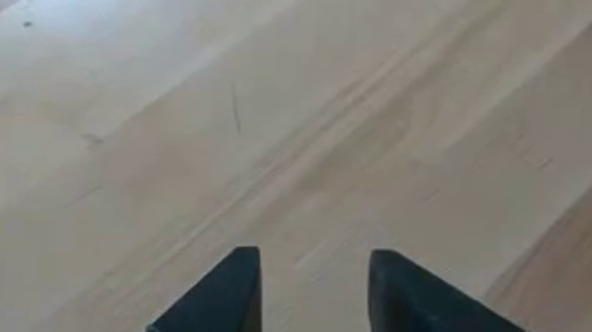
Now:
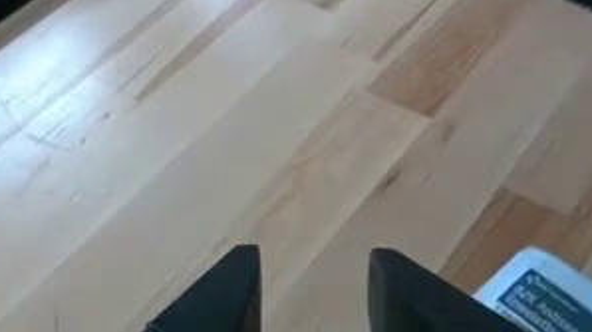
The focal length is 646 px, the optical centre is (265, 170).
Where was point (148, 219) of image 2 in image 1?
[334, 12]
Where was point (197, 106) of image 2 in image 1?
out of view
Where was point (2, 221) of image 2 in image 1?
out of view
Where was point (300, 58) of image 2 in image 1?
out of view
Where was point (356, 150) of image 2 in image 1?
out of view
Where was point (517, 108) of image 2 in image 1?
out of view
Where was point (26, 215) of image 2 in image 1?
out of view
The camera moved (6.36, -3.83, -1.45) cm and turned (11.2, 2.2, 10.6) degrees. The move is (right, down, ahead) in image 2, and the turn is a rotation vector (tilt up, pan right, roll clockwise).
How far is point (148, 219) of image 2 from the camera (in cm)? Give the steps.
In image 1: (334, 12)
Lens distortion: small
With the camera's turn undone = (334, 12) rotated by (-11.2, -2.2, -10.6) degrees = (290, 134)
Disparity in x = 290 - 148 = 142 px
Pixels from centre = 290 - 265 = 25 px
Depth = (focal length * move right - pixels from centre * move ahead) / disparity = (646 * 6.36 - 25 * (-1.45)) / 142 = (4108.56 - (-36.25)) / 142 = 4144.81 / 142 = 29.2 cm
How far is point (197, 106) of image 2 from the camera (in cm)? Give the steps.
In image 1: out of view, so can't triangulate
Depth ≈ 33.6 cm
